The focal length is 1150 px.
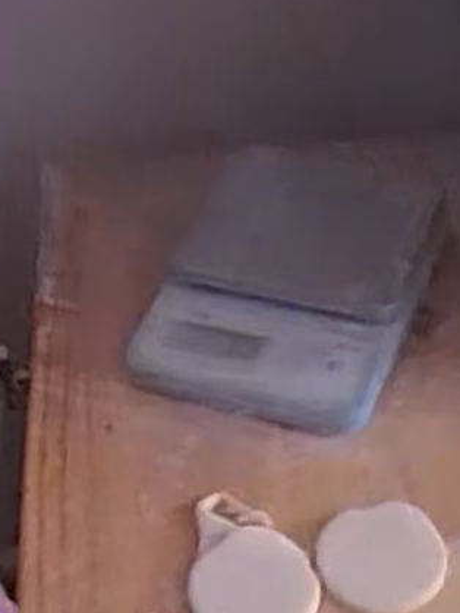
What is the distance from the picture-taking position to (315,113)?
108.1cm

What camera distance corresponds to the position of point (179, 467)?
2.212ft

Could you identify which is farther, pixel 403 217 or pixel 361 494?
pixel 403 217

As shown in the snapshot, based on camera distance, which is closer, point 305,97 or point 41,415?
point 41,415

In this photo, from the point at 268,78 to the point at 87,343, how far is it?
44.0 cm

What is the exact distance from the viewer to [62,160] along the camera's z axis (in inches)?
36.79

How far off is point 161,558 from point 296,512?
8.3 centimetres

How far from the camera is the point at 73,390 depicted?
0.720 m

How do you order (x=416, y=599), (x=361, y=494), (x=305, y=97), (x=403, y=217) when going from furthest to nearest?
(x=305, y=97) → (x=403, y=217) → (x=361, y=494) → (x=416, y=599)

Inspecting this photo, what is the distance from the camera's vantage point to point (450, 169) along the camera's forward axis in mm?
900

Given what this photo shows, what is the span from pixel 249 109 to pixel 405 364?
0.484 m

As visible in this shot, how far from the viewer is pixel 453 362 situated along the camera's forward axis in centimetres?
73.7

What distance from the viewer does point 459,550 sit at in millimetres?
622

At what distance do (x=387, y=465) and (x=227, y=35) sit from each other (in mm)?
514

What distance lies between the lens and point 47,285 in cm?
79.2

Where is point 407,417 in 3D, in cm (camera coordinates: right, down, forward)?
(11.1, 6.9, 70.4)

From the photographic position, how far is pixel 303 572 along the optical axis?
23.74 inches

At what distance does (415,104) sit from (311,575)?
0.490 meters

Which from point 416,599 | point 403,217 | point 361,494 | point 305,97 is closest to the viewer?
point 416,599

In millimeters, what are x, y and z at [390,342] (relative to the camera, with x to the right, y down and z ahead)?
(100, 22, 709)

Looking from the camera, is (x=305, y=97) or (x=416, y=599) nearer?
(x=416, y=599)

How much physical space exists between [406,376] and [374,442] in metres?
0.057

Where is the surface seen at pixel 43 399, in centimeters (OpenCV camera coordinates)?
(-11.5, 5.8, 72.5)
